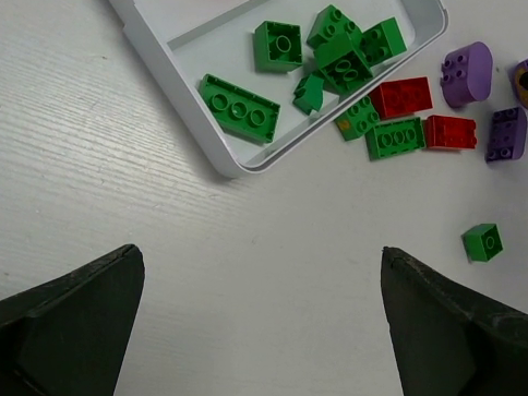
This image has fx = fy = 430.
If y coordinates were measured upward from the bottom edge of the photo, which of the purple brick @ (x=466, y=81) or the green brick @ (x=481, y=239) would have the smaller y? The green brick
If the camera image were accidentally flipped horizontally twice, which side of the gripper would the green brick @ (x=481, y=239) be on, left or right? Right
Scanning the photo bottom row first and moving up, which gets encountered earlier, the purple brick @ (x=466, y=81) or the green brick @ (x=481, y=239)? The green brick
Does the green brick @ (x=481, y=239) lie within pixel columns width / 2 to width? Yes
